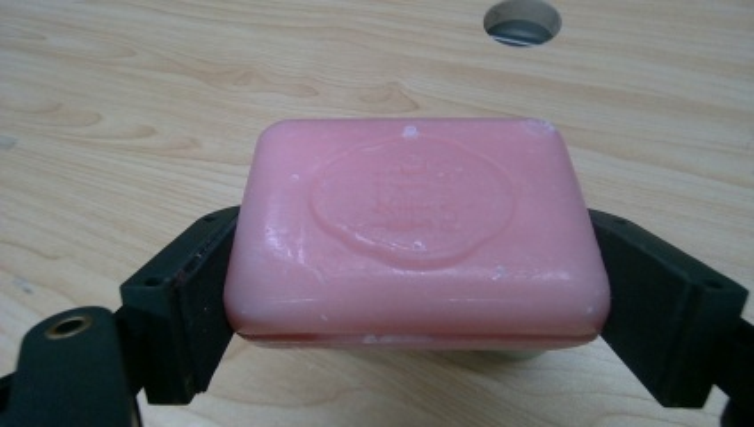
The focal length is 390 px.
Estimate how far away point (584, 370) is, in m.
0.159
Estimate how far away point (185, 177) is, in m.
0.235
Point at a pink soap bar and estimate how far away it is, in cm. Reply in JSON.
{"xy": [415, 244], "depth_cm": 7.6}
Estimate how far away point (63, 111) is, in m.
0.279
